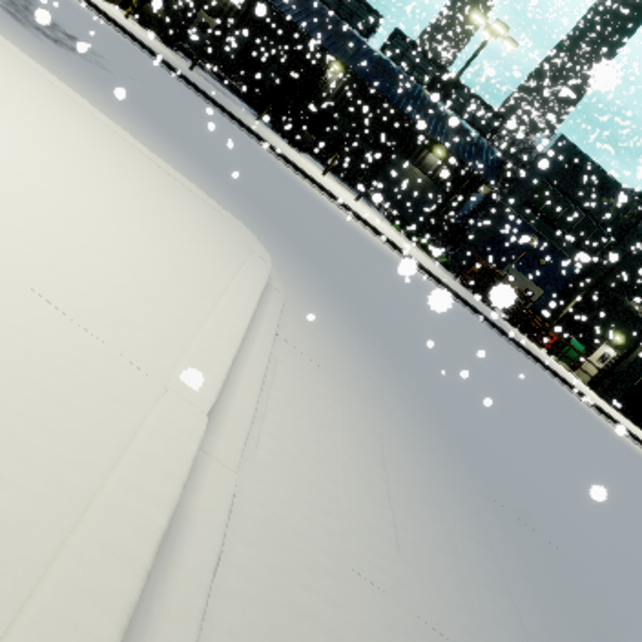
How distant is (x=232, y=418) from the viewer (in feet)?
14.4

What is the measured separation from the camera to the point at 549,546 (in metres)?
7.46

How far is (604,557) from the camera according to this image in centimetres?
873

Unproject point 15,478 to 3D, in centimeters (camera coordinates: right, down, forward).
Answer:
(-127, 65, 240)

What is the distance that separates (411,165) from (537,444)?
3376cm

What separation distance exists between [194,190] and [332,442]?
14.8 ft

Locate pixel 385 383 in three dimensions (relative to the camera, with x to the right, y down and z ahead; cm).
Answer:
(87, 83, 816)

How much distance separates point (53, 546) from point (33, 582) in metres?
0.18

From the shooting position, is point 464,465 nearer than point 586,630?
No

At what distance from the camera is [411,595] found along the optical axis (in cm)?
437

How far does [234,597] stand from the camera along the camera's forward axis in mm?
3161

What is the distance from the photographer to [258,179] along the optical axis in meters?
15.2

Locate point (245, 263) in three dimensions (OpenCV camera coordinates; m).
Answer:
(-0.94, -0.73, 7.09)

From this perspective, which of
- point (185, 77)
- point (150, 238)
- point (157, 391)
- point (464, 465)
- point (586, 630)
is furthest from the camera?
point (185, 77)

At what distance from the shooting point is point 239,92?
125ft

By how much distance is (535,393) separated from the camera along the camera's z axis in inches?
706

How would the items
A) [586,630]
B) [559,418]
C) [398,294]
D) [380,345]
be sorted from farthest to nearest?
1. [559,418]
2. [398,294]
3. [380,345]
4. [586,630]

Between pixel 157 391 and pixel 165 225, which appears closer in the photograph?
pixel 157 391

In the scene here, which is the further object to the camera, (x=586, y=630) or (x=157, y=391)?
(x=586, y=630)

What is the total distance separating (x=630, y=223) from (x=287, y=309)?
34.7m

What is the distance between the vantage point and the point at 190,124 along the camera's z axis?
49.1ft

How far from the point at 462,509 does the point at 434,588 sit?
1813mm

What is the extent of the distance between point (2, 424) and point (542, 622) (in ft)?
16.5
